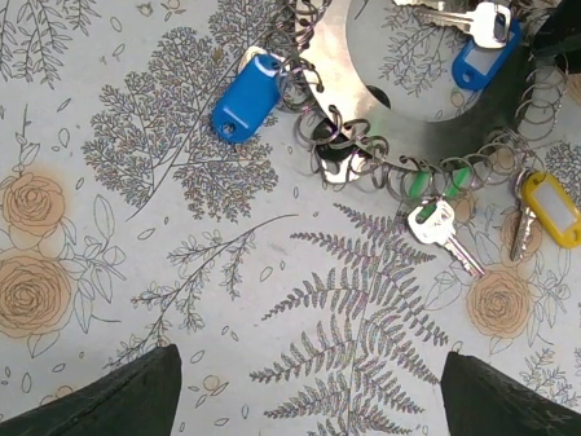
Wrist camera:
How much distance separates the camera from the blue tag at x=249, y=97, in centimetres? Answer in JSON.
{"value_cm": 26.8}
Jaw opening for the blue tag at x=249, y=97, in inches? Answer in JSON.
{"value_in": 0.9}
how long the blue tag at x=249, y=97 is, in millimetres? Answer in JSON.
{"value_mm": 47}
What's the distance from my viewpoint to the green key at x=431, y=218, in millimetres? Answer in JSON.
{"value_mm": 287}
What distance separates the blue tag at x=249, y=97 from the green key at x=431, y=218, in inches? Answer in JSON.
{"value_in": 4.3}
